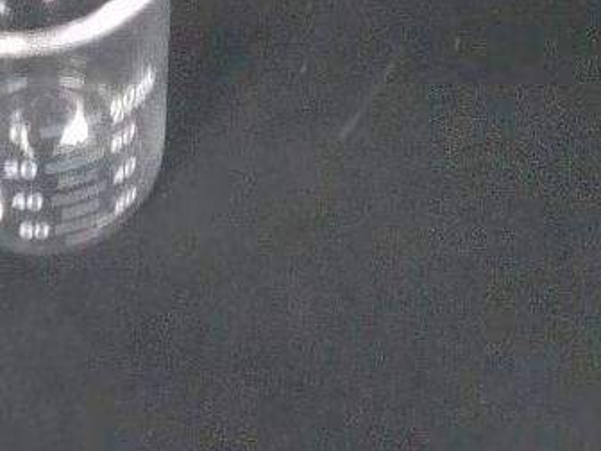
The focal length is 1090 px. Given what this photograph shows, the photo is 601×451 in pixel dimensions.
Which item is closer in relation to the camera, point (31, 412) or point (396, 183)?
point (31, 412)

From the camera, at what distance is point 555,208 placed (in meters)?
0.253

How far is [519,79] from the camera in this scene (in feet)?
0.881

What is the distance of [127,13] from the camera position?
17.4 centimetres

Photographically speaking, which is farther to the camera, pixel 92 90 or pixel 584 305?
pixel 584 305

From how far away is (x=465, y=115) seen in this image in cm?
26.2

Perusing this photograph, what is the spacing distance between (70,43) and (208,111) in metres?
0.082

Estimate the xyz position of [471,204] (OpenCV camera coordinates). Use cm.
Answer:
(3.8, -0.5, 25.1)

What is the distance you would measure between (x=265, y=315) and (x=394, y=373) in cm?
2.9

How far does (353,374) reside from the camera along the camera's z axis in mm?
229

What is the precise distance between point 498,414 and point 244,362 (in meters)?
0.052

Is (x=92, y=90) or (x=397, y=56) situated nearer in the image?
(x=92, y=90)

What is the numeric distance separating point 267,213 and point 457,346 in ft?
0.161

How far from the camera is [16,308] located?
0.225 m

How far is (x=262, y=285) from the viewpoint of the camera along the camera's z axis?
0.770ft

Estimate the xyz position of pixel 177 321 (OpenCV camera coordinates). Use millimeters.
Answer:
(-26, 20, 229)

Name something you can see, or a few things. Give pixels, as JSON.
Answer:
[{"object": "beaker", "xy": [42, 172]}]

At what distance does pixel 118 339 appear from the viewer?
225mm
